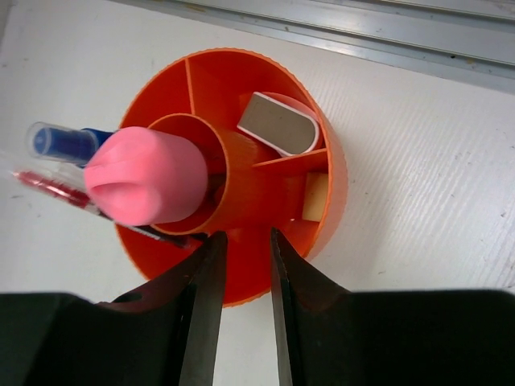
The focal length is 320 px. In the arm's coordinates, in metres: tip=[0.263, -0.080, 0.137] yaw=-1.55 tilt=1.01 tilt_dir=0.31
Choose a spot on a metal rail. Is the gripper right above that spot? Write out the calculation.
Metal rail: at (362, 33)
Spot straight below the gripper: (298, 230)
Offset right in the picture ~ 0.041 m
Offset up in the picture ~ 0.160 m
Picture right, in the arm's axes = (cos(yaw), sin(yaw)) = (cos(-1.55), sin(-1.55)) = (0.021, -1.000)
Picture up, in the arm's axes = (-sin(yaw), cos(yaw)) = (1.000, 0.021)
Move = offset right * picture right + offset up * picture up = 0.041 * (0.021, -1.000) + 0.160 * (1.000, 0.021) = (0.161, -0.038) m
Target = tip + move = (0.263, -0.080) + (0.161, -0.038) = (0.424, -0.118) m
Distance to move = sqrt(0.161**2 + (-0.038)**2) = 0.165 m
Lined up (within 0.02 m)? 0.165 >= 0.02, so no
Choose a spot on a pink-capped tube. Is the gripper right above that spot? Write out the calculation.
Pink-capped tube: at (146, 179)
Spot straight below the gripper: (298, 230)
Offset right in the picture ~ -0.022 m
Offset up in the picture ~ 0.023 m
Picture right, in the arm's axes = (cos(yaw), sin(yaw)) = (cos(-1.55), sin(-1.55)) = (0.021, -1.000)
Picture up, in the arm's axes = (-sin(yaw), cos(yaw)) = (1.000, 0.021)
Move = offset right * picture right + offset up * picture up = -0.022 * (0.021, -1.000) + 0.023 * (1.000, 0.021) = (0.023, 0.022) m
Target = tip + move = (0.263, -0.080) + (0.023, 0.022) = (0.286, -0.058) m
Distance to move = sqrt(0.023**2 + 0.022**2) = 0.032 m
Lined up (within 0.02 m)? 0.032 >= 0.02, so no
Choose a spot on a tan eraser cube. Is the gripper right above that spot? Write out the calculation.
Tan eraser cube: at (315, 195)
Spot straight below the gripper: (298, 230)
Offset right in the picture ~ 0.012 m
Offset up in the picture ~ 0.024 m
Picture right, in the arm's axes = (cos(yaw), sin(yaw)) = (cos(-1.55), sin(-1.55)) = (0.021, -1.000)
Picture up, in the arm's axes = (-sin(yaw), cos(yaw)) = (1.000, 0.021)
Move = offset right * picture right + offset up * picture up = 0.012 * (0.021, -1.000) + 0.024 * (1.000, 0.021) = (0.024, -0.011) m
Target = tip + move = (0.263, -0.080) + (0.024, -0.011) = (0.287, -0.091) m
Distance to move = sqrt(0.024**2 + (-0.011)**2) = 0.026 m
Lined up (within 0.02 m)? 0.026 >= 0.02, so no
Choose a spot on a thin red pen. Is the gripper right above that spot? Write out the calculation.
Thin red pen: at (48, 187)
Spot straight below the gripper: (298, 230)
Offset right in the picture ~ -0.116 m
Offset up in the picture ~ 0.027 m
Picture right, in the arm's axes = (cos(yaw), sin(yaw)) = (cos(-1.55), sin(-1.55)) = (0.021, -1.000)
Picture up, in the arm's axes = (-sin(yaw), cos(yaw)) = (1.000, 0.021)
Move = offset right * picture right + offset up * picture up = -0.116 * (0.021, -1.000) + 0.027 * (1.000, 0.021) = (0.025, 0.117) m
Target = tip + move = (0.263, -0.080) + (0.025, 0.117) = (0.288, 0.037) m
Distance to move = sqrt(0.025**2 + 0.117**2) = 0.120 m
Lined up (within 0.02 m)? 0.120 >= 0.02, so no
